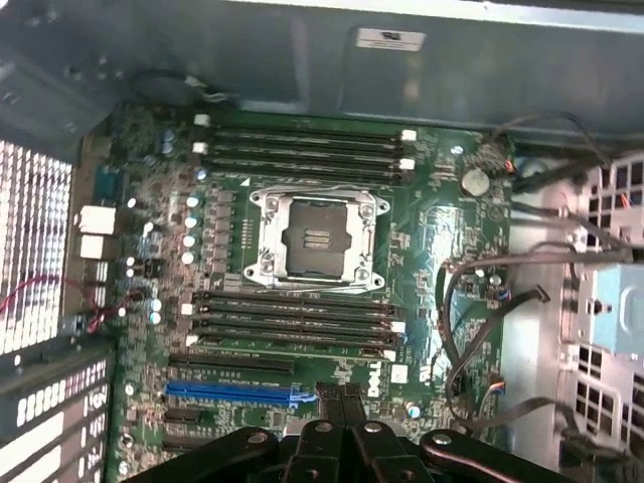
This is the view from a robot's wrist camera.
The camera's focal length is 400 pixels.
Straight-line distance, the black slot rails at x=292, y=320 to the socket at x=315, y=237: 6.3 cm.
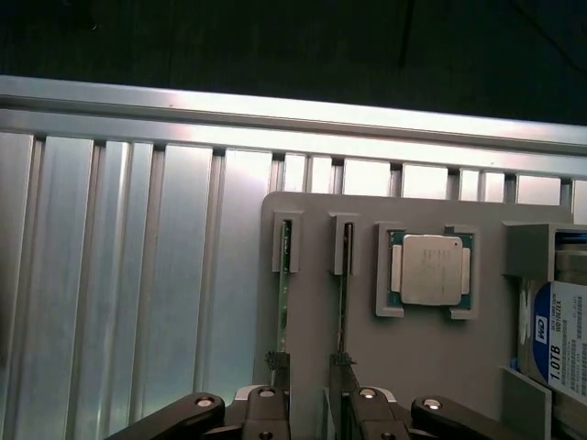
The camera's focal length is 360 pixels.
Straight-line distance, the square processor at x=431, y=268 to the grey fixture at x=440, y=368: 6.8 cm.
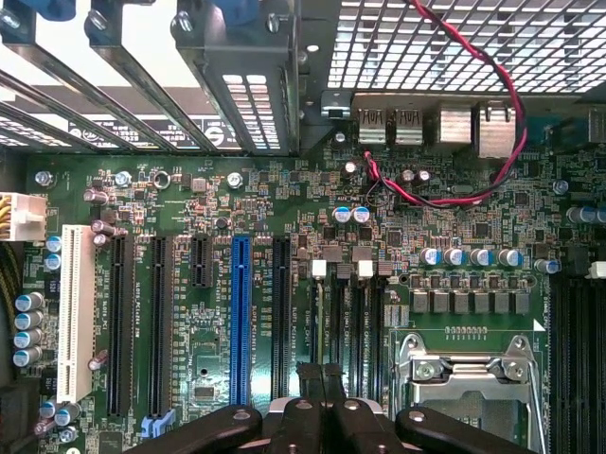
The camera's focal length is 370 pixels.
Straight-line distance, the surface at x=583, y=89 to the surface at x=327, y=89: 10.7 cm.
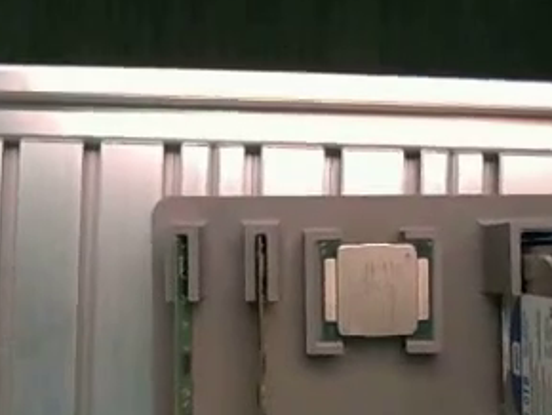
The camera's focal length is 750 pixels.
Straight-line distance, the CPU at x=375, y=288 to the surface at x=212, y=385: 9.1 cm.
